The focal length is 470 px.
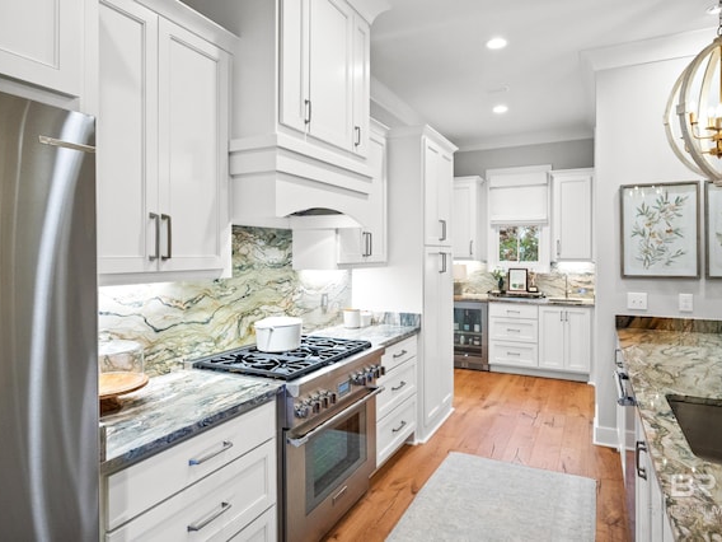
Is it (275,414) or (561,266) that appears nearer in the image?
(275,414)

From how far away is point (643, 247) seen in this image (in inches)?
125

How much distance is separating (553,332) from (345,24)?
13.2 feet

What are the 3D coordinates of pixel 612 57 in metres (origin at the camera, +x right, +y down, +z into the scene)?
(1.73, -1.46, 3.23)

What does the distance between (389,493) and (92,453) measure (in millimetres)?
2108

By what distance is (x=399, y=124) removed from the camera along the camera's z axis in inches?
179

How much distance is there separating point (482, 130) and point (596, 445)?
3.66 meters

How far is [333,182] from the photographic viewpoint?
235 cm

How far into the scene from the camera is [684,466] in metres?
1.10

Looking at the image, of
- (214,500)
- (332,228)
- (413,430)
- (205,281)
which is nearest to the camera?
(214,500)

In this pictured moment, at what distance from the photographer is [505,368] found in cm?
559

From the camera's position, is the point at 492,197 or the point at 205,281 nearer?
the point at 205,281

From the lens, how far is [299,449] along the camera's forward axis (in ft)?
6.80

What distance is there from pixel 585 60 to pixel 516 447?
2.89 metres

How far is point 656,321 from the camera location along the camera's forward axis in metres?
3.16

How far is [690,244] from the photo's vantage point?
9.97 feet

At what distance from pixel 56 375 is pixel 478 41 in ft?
10.4

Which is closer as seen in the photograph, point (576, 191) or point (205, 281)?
point (205, 281)

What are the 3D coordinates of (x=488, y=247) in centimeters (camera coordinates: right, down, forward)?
(164, -30, 605)

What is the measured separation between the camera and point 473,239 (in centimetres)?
594

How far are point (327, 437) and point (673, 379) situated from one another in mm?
1524

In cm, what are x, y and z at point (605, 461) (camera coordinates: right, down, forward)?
(169, 131, 324)

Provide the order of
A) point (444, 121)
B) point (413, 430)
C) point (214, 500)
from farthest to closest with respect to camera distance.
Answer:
1. point (444, 121)
2. point (413, 430)
3. point (214, 500)
